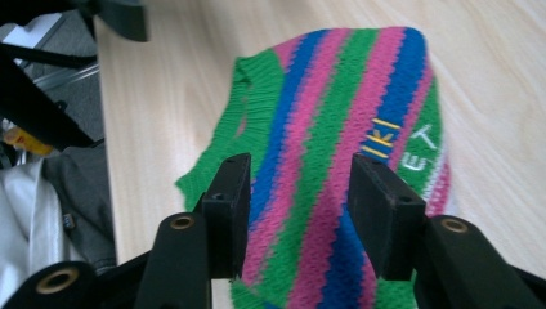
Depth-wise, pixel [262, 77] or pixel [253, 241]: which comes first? Looks like pixel [253, 241].
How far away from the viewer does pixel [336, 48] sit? Pixel [336, 48] sits about 169 mm away.
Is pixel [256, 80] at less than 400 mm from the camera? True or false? true
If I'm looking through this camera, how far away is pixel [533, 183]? That's 141 mm.
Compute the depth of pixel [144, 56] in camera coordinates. It's 230 mm away.
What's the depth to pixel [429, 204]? I'd estimate 128 mm.
